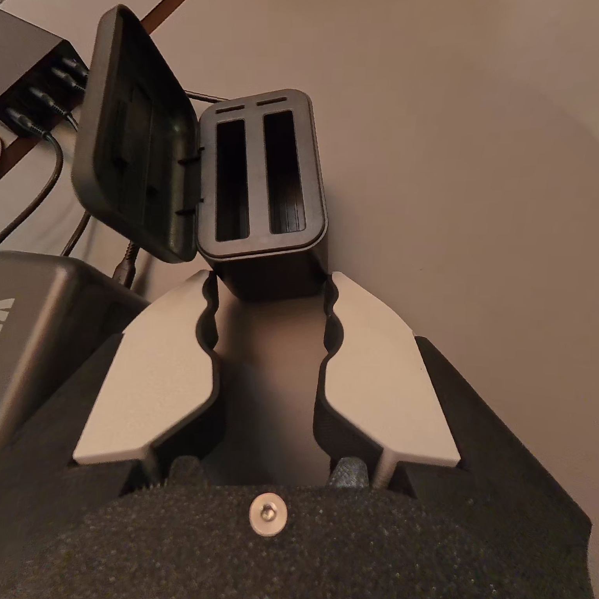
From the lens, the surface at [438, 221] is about 6.3 in away.
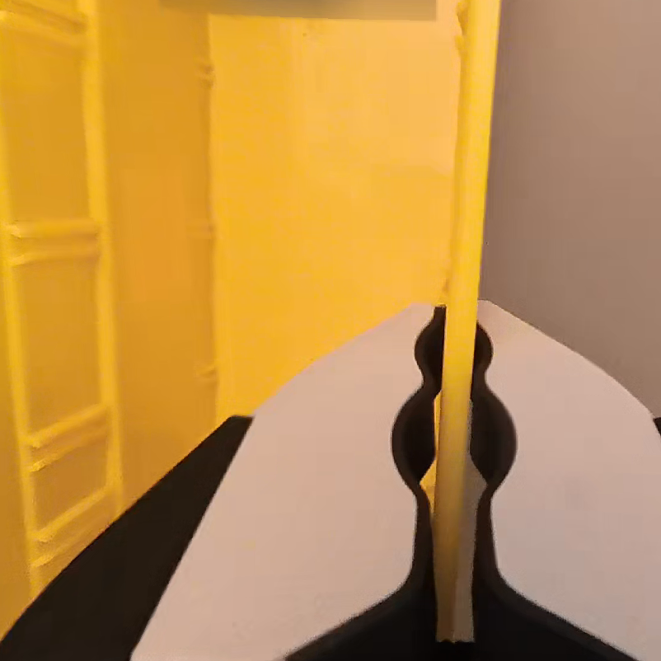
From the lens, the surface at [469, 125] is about 4.1 in away.
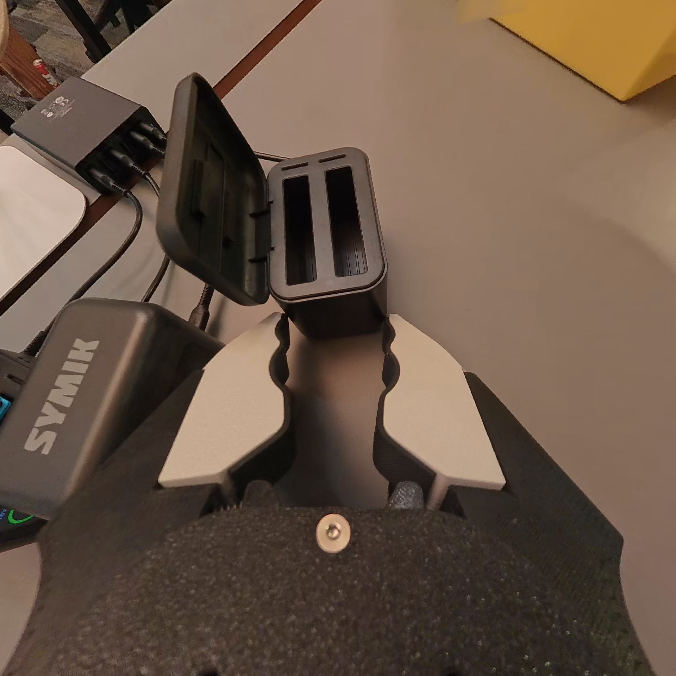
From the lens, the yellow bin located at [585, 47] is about 6.7 in away.
